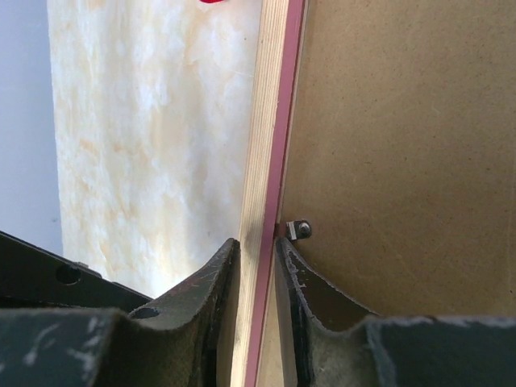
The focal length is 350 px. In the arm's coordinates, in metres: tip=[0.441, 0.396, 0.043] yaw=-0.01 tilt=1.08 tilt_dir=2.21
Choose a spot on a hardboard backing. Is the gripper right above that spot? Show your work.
Hardboard backing: pixel (446, 189)
Where the gripper would land: (270, 241)
Gap right in the picture ≈ 0.072 m
Gap up in the picture ≈ 0.027 m
Picture right, in the arm's axes = (cos(yaw), sin(yaw)) = (cos(-0.01), sin(-0.01)) = (1.000, -0.010)
Picture up, in the arm's axes = (-sin(yaw), cos(yaw)) = (0.010, 1.000)
Move = gap right × picture right + gap up × picture up = 0.072 × (1.000, -0.010) + 0.027 × (0.010, 1.000) = (0.072, 0.026) m
Goal = tip + move = (0.441, 0.396) + (0.072, 0.026) = (0.513, 0.422) m
Length of the move = √(0.072² + 0.026²) = 0.077 m
Lined up (within 0.02 m)? 0.077 ≥ 0.02, so no
